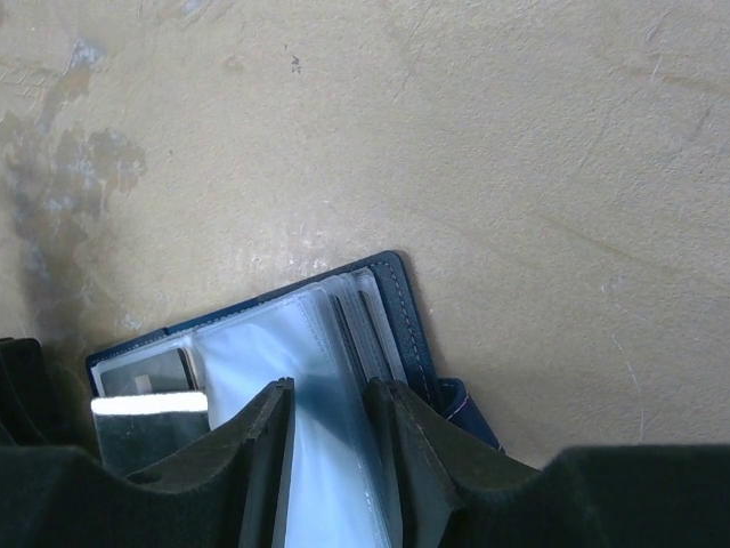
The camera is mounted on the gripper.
Query: how far between pixel (411, 430) and pixel (249, 49)
Report lengths in centimeters.
Result: 14.7 cm
Query: What's the z-distance of pixel (249, 49) from the camera? Report lengths in centimeters.
Result: 17.8 cm
Query: Which would the camera see as farther away: pixel (411, 430) or pixel (428, 69)?
Result: pixel (428, 69)
Query: Compute the depth of pixel (51, 106) in camera coordinates. Report lengths in centimeters.
Result: 22.6 cm
Query: For this image, determine the depth of pixel (430, 235). Report lengths in centimeters.
Result: 15.4 cm
Query: How far is pixel (3, 62) from where the picture was taken? Report lengths in centimeters.
Result: 23.9 cm
